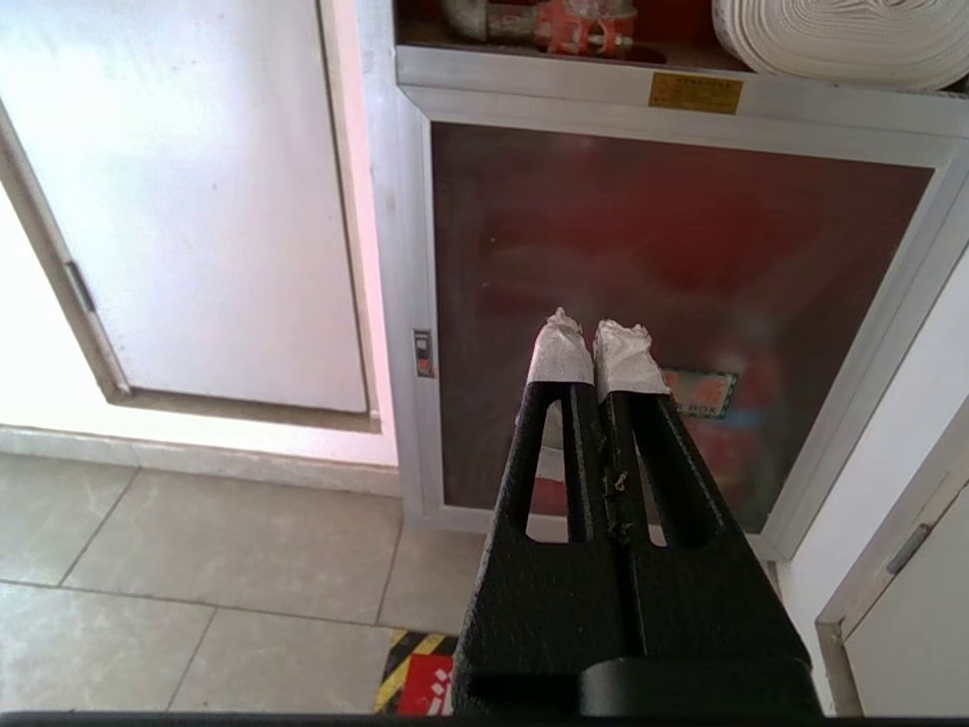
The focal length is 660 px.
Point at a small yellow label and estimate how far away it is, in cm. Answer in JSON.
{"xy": [678, 92], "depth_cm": 69.6}
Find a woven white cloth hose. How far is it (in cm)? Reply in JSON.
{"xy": [899, 44], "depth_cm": 67.9}
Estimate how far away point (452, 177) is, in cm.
77.8
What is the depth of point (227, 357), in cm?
128.1
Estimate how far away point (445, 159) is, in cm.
76.6
